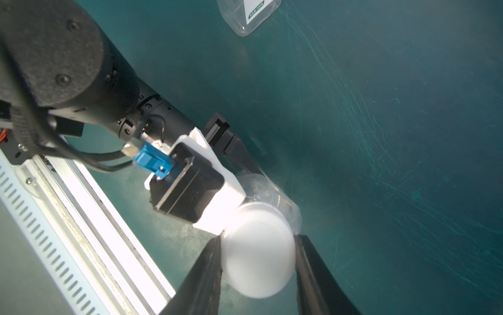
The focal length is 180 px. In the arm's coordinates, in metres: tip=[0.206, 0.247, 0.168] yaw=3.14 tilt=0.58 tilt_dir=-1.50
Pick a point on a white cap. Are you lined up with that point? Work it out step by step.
White cap: pixel (257, 250)
Spot straight below the gripper: (252, 248)
Error right in the picture ≈ 0.003 m
Error up in the picture ≈ 0.002 m
Picture right, in the arm's axes = (cos(yaw), sin(yaw)) = (cos(3.14), sin(3.14)) = (-1.000, 0.002)
Picture up, in the arm's axes = (-sin(yaw), cos(yaw)) = (-0.002, -1.000)
Move = error right · picture right + error up · picture up = 0.003 · (-1.000, 0.002) + 0.002 · (-0.002, -1.000) = (-0.003, -0.002) m
Target = tip + move = (0.206, 0.247) + (-0.003, -0.002) = (0.203, 0.245) m
Length of the move = √((-0.003)² + (-0.002)²) = 0.004 m
Lined up (within 0.02 m)? 0.004 < 0.02, so yes
